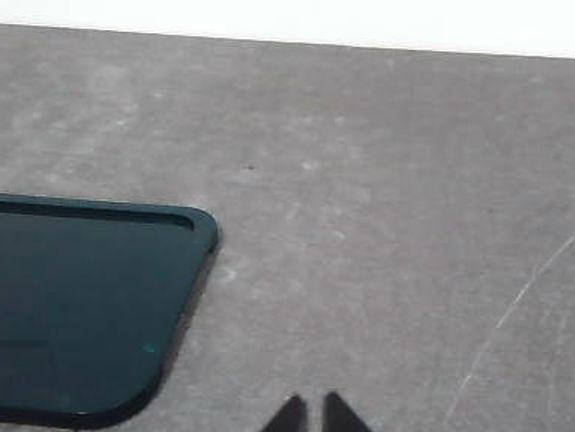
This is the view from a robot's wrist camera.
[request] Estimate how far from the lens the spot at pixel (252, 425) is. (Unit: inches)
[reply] ~10.5 inches
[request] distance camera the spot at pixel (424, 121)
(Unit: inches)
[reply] ~21.1 inches
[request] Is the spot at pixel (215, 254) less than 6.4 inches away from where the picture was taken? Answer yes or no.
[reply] no
